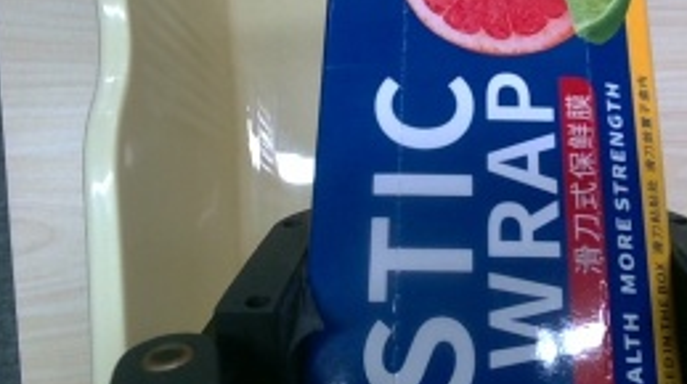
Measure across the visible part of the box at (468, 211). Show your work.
Real size ≈ 5.4 cm
Opposite edges: (314, 211), (664, 211)
Size in the image = 664 - 314 = 350 px
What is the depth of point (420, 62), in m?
0.094
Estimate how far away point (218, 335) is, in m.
0.074
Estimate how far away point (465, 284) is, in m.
0.085
